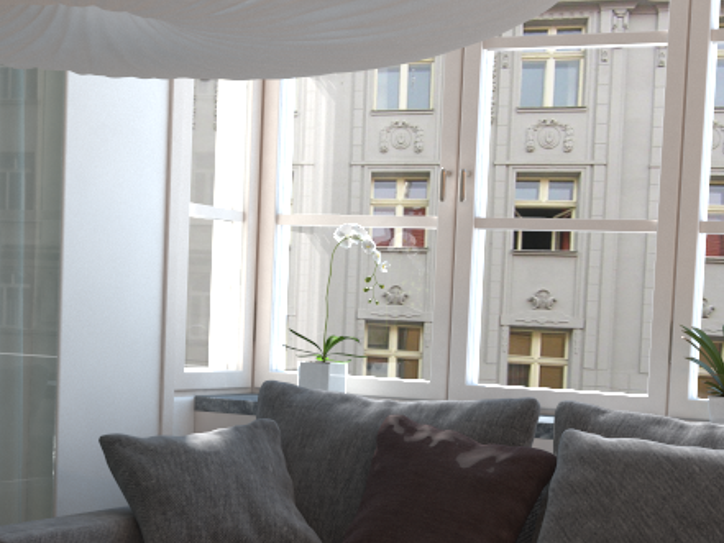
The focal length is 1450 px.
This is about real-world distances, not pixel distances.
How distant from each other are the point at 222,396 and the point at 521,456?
1280 mm

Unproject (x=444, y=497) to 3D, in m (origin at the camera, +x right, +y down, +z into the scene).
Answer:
(0.20, 0.54, 3.46)

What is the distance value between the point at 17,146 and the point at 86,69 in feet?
4.54

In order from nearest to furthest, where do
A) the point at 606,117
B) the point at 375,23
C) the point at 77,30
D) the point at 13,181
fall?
1. the point at 375,23
2. the point at 77,30
3. the point at 13,181
4. the point at 606,117

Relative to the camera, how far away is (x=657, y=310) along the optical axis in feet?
13.4

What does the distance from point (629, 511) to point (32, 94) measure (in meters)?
1.82

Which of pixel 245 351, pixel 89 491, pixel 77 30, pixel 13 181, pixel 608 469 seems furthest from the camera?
pixel 245 351

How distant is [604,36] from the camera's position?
423 cm

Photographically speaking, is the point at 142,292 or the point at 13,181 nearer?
the point at 13,181

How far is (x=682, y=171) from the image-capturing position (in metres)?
4.10

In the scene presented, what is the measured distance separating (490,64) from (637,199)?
2287 centimetres

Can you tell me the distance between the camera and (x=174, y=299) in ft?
14.2

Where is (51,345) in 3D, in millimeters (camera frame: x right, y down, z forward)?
(-807, 197, 3855)

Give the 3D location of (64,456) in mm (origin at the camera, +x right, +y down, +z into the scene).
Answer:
(-790, 496, 3902)

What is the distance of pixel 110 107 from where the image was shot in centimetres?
407

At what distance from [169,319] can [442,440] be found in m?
1.07

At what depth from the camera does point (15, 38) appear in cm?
224

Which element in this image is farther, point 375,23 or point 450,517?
point 450,517

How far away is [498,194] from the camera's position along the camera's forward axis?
6451 cm

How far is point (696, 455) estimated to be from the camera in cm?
329

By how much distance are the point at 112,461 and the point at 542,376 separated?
59981 millimetres

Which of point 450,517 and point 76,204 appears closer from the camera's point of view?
point 450,517

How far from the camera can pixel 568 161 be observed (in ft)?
207
